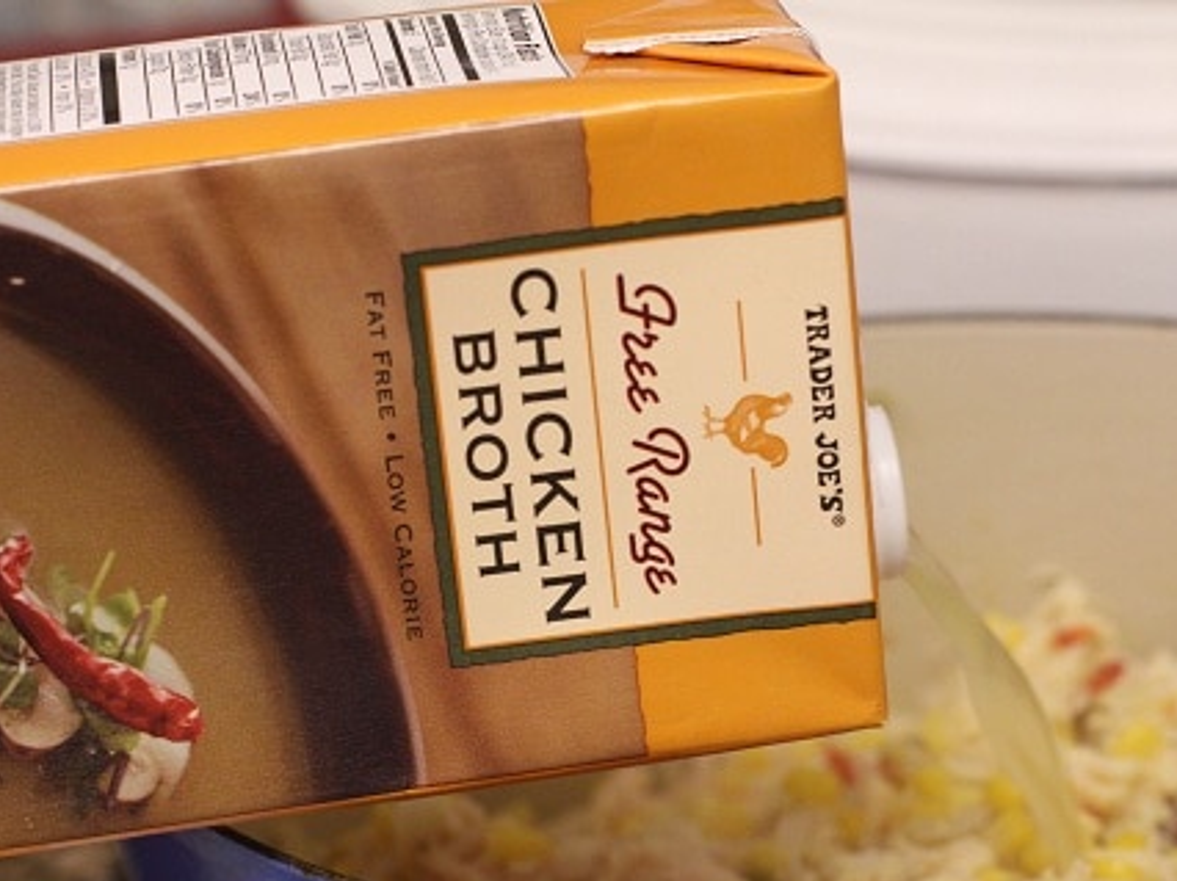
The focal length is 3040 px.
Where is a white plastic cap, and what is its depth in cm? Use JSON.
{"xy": [885, 495], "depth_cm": 45.6}
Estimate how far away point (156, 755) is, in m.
0.44
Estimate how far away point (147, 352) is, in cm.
42.4
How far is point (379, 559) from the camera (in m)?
0.44
